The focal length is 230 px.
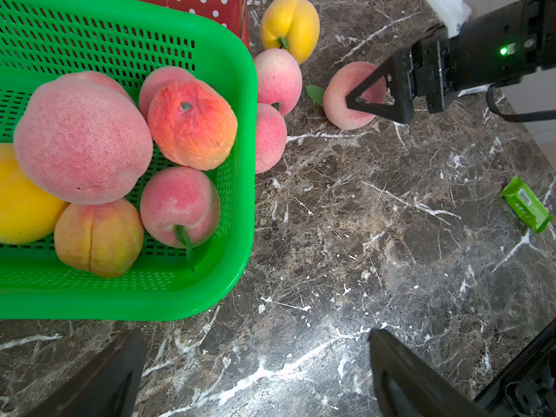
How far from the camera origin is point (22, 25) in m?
0.204

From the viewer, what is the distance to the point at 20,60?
22.9 cm

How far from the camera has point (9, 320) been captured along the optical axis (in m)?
0.199

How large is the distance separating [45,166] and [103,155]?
34 millimetres

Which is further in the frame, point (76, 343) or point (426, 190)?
point (426, 190)

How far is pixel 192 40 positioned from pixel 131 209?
177 millimetres

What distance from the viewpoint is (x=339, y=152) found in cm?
36.2

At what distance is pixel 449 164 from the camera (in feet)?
1.382

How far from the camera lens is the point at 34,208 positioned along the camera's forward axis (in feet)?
0.564

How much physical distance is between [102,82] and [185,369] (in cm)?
26.6

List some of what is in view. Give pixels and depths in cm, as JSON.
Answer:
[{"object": "green basket", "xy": [248, 151], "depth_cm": 20.9}, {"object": "small green wrapper", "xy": [524, 210], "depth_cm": 42.6}]

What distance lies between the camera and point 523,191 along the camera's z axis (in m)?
0.429

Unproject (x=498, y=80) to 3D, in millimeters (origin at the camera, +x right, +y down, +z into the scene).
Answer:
(203, -111, 238)

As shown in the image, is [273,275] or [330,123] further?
[330,123]

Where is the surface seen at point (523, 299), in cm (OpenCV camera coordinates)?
(37.0, 12.9, 39.5)

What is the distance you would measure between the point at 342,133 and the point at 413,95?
5.00 inches

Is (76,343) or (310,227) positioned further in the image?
(310,227)

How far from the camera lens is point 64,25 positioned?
8.16 inches
